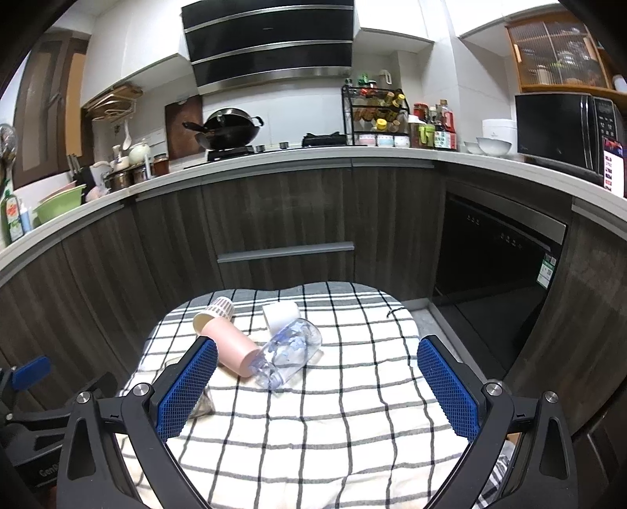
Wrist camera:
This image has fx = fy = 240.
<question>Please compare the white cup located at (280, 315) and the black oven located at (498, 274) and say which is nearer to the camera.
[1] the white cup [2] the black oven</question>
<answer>[1] the white cup</answer>
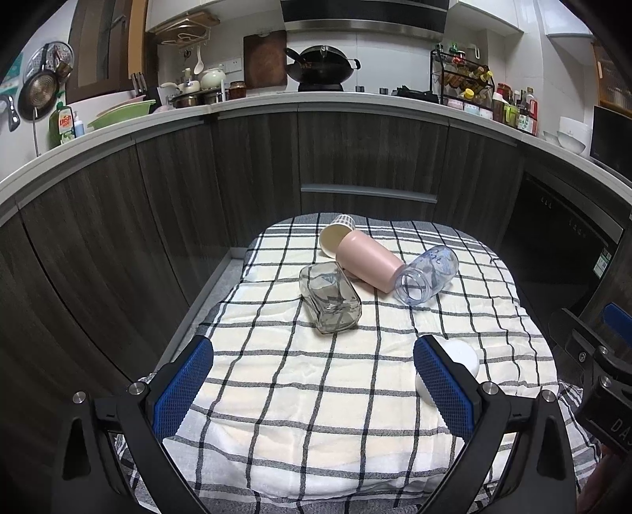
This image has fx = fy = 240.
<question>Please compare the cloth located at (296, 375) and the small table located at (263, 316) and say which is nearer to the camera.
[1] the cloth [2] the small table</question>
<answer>[1] the cloth</answer>
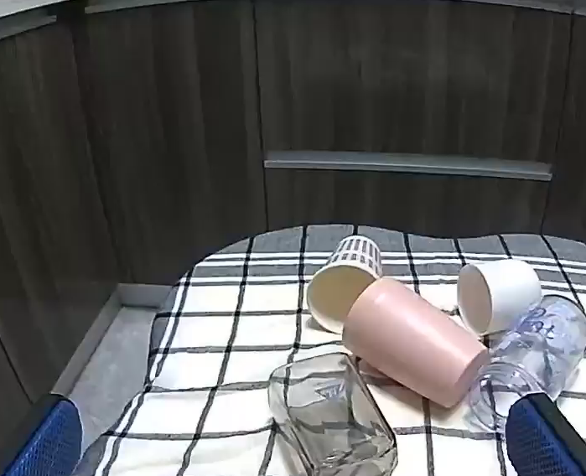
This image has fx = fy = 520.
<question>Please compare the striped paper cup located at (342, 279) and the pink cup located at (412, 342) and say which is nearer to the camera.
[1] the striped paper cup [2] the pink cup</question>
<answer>[2] the pink cup</answer>
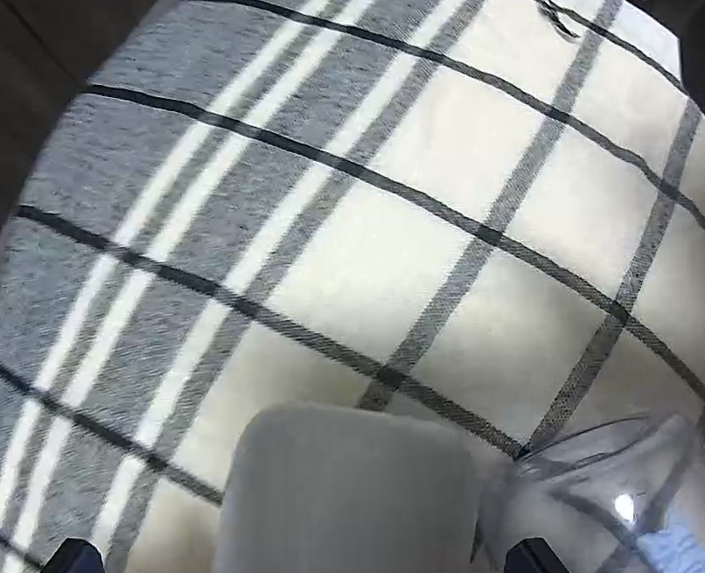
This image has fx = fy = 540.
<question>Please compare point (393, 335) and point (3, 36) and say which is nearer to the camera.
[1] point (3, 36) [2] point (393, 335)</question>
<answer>[2] point (393, 335)</answer>
